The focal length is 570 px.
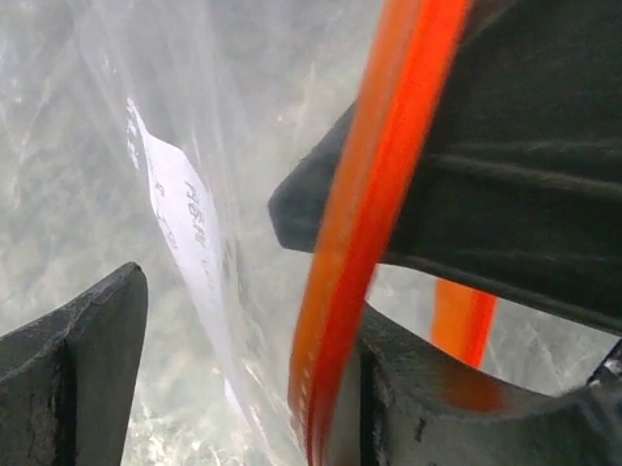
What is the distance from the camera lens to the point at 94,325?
0.319 ft

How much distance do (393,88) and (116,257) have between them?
0.826 ft

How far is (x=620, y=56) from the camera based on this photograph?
0.238ft

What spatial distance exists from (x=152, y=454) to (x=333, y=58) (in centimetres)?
25.9

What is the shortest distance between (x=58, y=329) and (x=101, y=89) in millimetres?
255

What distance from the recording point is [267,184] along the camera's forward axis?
1.104 ft

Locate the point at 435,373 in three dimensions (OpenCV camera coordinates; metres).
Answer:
(0.017, 0.020, 0.082)

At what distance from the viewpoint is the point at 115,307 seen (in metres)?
0.110

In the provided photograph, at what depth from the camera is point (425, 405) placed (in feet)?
0.217

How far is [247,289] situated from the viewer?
0.322m

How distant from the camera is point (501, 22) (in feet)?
0.239

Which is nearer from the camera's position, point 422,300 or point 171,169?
point 171,169

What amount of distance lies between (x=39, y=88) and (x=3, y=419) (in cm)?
28.9

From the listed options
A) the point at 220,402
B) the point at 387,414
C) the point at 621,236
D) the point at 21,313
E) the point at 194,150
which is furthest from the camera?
the point at 194,150

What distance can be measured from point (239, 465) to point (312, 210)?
236 mm

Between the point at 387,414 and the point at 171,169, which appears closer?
the point at 387,414

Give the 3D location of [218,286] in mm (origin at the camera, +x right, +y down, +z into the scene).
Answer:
(-53, 30, 317)

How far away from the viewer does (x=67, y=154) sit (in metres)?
0.302

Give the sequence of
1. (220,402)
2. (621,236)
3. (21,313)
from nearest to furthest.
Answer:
(621,236) → (21,313) → (220,402)

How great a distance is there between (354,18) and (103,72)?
168 millimetres

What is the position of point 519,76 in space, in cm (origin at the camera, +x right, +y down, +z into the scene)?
(2.8, -2.1, 7.8)

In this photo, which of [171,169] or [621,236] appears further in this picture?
[171,169]

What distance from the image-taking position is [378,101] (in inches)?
3.32
